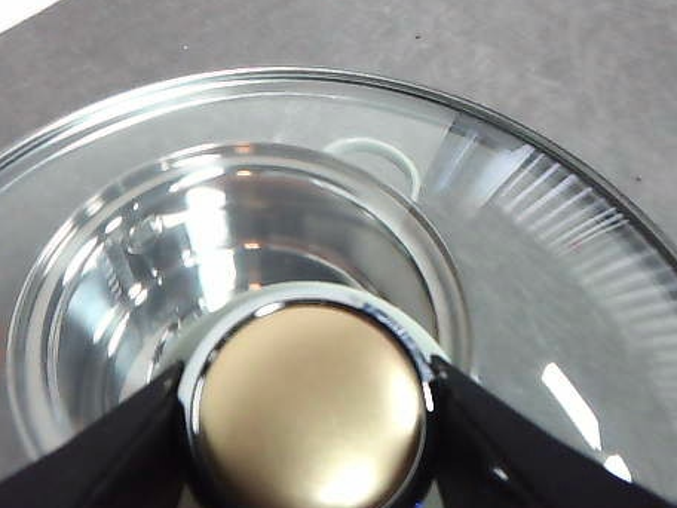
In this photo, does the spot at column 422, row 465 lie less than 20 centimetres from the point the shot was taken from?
yes
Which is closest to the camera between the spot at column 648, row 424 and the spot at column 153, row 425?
the spot at column 153, row 425
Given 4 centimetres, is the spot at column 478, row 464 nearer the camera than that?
no
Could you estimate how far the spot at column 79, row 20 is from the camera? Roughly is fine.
67 centimetres
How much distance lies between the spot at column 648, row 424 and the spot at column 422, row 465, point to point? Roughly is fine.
42 centimetres
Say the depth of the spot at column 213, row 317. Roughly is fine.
12 centimetres
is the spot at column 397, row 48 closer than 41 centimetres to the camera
no
